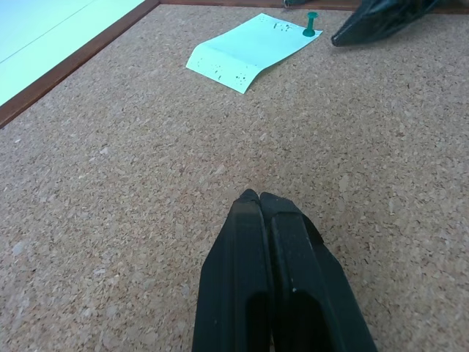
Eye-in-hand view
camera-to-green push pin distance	17.8cm
